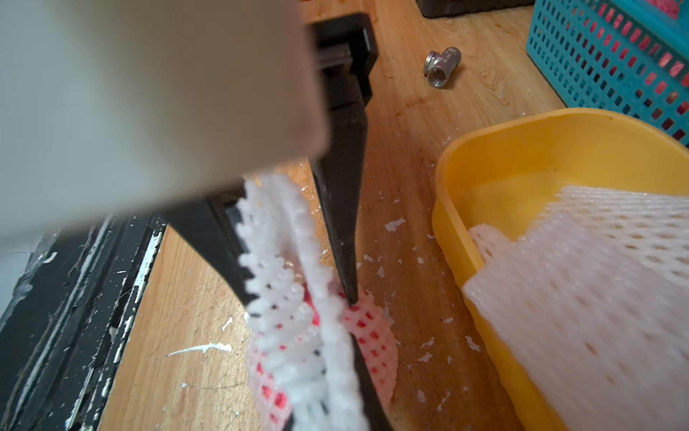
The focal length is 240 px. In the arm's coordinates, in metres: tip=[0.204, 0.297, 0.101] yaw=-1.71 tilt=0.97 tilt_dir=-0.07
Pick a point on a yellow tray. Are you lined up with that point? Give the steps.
Yellow tray: pixel (503, 171)
Going straight down, the gripper lands at: (349, 351)
Offset right in the picture ≈ 0.142 m
Offset up in the picture ≈ 0.134 m
Picture right, in the arm's axes = (cos(yaw), sin(yaw)) = (cos(-1.71), sin(-1.71)) = (-0.139, -0.990)
Picture up, in the arm's axes = (-sin(yaw), cos(yaw)) = (0.990, -0.139)
Move = offset right × picture right + offset up × picture up = 0.142 × (-0.139, -0.990) + 0.134 × (0.990, -0.139) = (0.113, -0.159) m
Target = tip + move = (0.204, 0.297) + (0.113, -0.159) = (0.317, 0.138) m
Distance to move = √(0.113² + (-0.159)²) = 0.195 m
Lined up (within 0.02 m)? 0.195 ≥ 0.02, so no
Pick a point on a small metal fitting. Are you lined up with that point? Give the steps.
Small metal fitting: pixel (441, 63)
Going straight down, the gripper lands at: (349, 351)
Offset right in the picture ≈ 0.115 m
Offset up in the picture ≈ 0.286 m
Picture right, in the arm's axes = (cos(yaw), sin(yaw)) = (cos(-1.71), sin(-1.71)) = (-0.139, -0.990)
Picture up, in the arm's axes = (-sin(yaw), cos(yaw)) = (0.990, -0.139)
Move = offset right × picture right + offset up × picture up = 0.115 × (-0.139, -0.990) + 0.286 × (0.990, -0.139) = (0.267, -0.154) m
Target = tip + move = (0.204, 0.297) + (0.267, -0.154) = (0.471, 0.143) m
Distance to move = √(0.267² + (-0.154)²) = 0.308 m
Lined up (within 0.02 m)? 0.308 ≥ 0.02, so no
